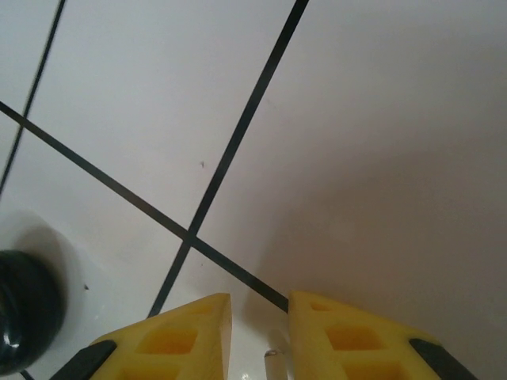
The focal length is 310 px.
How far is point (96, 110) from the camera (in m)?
0.123
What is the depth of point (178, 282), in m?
0.110
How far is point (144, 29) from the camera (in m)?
0.114
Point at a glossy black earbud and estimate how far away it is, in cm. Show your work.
Location: (24, 313)
Edge pixels: (32, 255), (32, 363)
Apparent size = 363 - 255 = 108 px
Actual size ≈ 4.3 cm
Depth = focal length * actual size / apparent size = 310 * 4.3 / 108 = 12.3 cm
